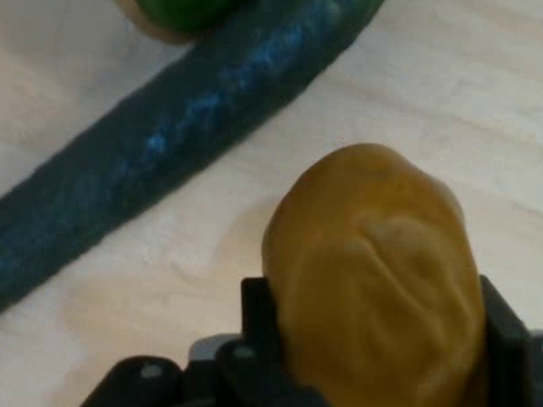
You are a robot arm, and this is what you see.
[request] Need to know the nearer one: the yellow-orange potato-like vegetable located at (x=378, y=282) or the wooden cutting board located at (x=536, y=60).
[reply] The yellow-orange potato-like vegetable is closest.
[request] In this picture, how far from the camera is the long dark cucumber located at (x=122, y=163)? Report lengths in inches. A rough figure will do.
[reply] The long dark cucumber located at (x=122, y=163) sits about 11 in away.
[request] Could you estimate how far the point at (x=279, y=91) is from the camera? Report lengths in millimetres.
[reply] 290 mm from the camera.
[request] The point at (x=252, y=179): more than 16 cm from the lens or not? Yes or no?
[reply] yes
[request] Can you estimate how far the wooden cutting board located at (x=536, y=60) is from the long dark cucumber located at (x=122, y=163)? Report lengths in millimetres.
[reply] Looks like 159 mm.
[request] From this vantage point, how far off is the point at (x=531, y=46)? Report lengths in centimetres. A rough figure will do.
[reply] Close to 31 cm.
